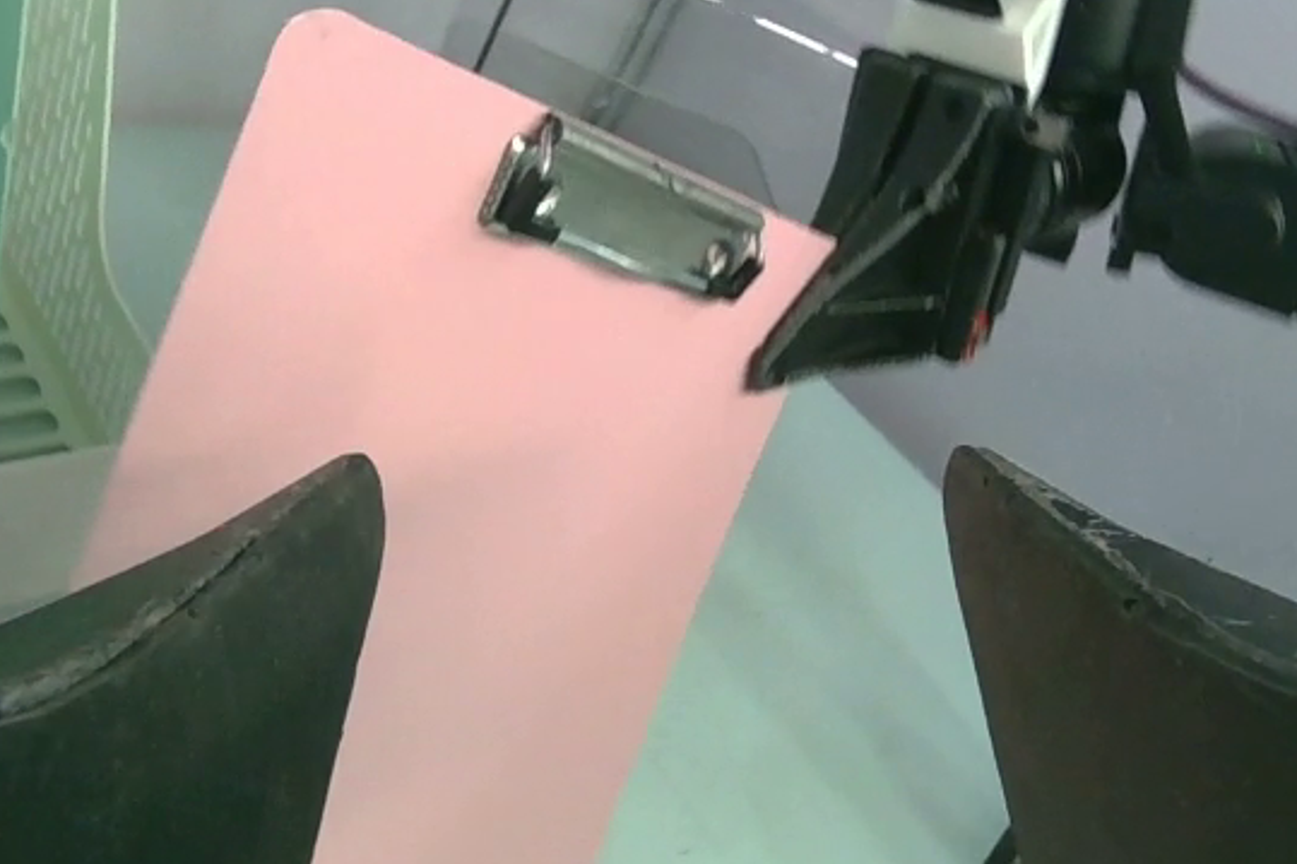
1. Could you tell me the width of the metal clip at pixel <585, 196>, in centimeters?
2.8cm
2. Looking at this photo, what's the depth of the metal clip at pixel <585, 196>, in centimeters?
24.1cm
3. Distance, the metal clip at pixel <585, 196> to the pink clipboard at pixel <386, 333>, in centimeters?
5.6cm
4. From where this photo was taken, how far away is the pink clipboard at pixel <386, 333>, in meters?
0.224m
